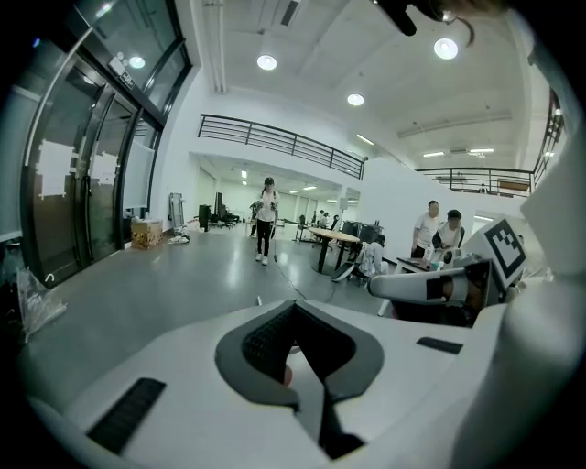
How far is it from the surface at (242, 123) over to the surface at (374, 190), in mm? 5186 mm
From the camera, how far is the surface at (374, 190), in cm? 466.9 cm
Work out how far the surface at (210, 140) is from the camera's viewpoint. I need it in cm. 328.1 cm
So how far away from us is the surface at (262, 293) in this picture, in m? 1.608 m
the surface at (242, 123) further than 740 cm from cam no
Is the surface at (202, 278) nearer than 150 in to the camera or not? yes
